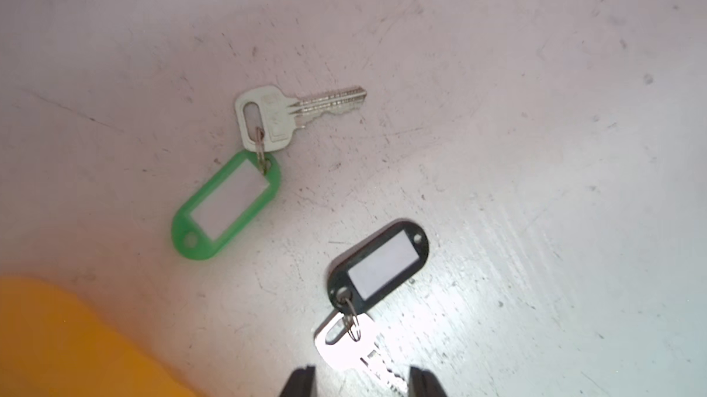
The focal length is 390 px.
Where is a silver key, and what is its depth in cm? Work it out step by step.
Position in the image: (285, 112)
Endpoints: (239, 124), (364, 99)
Size in the image = √((364 - 239)² + (124 - 99)²) = 127 px
Physical size ≈ 5.1 cm
Depth = focal length · physical size / size in the image = 390 · 5.1 / 127 = 15.7 cm
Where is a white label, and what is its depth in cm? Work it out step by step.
Position in the image: (235, 195)
Endpoints: (201, 228), (259, 171)
Size in the image = √((259 - 201)² + (228 - 171)²) = 81 px
Physical size ≈ 3.0 cm
Depth = focal length · physical size / size in the image = 390 · 3.0 / 81 = 14.4 cm
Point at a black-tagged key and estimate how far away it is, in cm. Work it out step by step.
Position in the image: (386, 258)
Endpoints: (330, 302), (424, 230)
Size in the image = √((424 - 330)² + (302 - 230)²) = 118 px
Physical size ≈ 4.9 cm
Depth = focal length · physical size / size in the image = 390 · 4.9 / 118 = 16.2 cm
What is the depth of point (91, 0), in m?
0.143
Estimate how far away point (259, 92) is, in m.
0.154
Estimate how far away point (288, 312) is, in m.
0.162
